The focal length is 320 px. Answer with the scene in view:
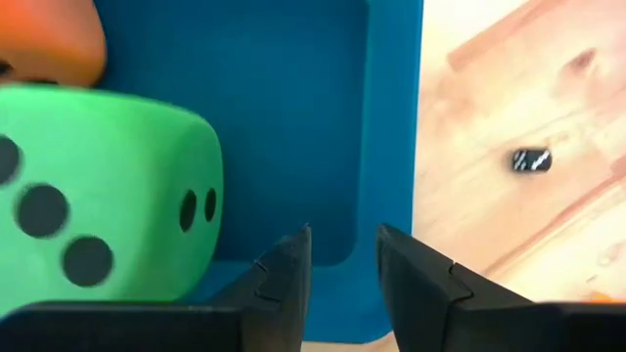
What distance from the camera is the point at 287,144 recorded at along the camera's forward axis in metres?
0.185

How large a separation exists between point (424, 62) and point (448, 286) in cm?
15.6

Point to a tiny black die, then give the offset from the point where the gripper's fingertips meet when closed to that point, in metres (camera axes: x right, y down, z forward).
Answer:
(532, 160), offset (0.114, -0.029, 0.070)

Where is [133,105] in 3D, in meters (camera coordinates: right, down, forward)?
(-0.062, -0.025, 0.108)

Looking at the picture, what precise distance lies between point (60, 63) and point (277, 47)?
0.106 m

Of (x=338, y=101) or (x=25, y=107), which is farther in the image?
(x=338, y=101)

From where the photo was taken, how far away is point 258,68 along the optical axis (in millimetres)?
184

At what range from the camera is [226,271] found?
0.179 metres

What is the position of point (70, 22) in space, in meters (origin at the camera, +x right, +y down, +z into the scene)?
(-0.115, -0.074, 0.148)

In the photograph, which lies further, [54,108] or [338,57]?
[338,57]

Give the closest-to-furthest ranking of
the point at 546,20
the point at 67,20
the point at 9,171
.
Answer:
the point at 9,171
the point at 67,20
the point at 546,20

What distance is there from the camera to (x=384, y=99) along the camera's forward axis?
165 mm

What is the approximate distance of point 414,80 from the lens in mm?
130

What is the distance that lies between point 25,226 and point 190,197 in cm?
4.9

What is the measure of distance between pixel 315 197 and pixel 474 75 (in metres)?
0.119

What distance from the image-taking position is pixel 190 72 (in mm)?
183

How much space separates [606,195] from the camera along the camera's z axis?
189 millimetres

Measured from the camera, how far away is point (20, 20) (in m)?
0.123
